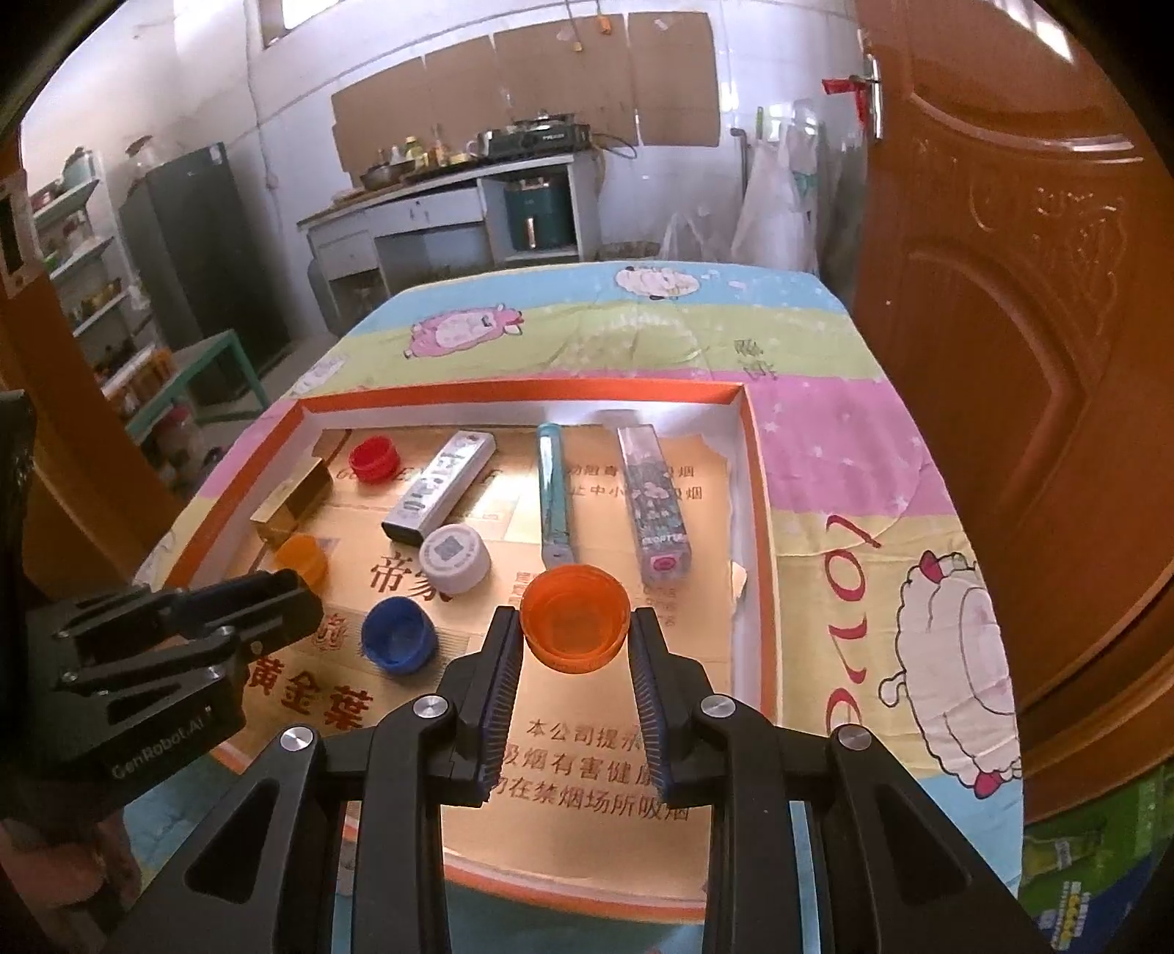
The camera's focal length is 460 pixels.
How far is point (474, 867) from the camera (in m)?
0.104
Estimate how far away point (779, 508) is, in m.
0.204
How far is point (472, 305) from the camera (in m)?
0.443
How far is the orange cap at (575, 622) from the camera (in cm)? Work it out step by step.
True size ≈ 3.1 cm
Opposite edges: (575, 563), (575, 674)
Size in pixels = 674 − 563 = 111 px
Depth = focal length × true size ÷ size in pixels = 460 × 3.1 ÷ 111 = 12.8 cm
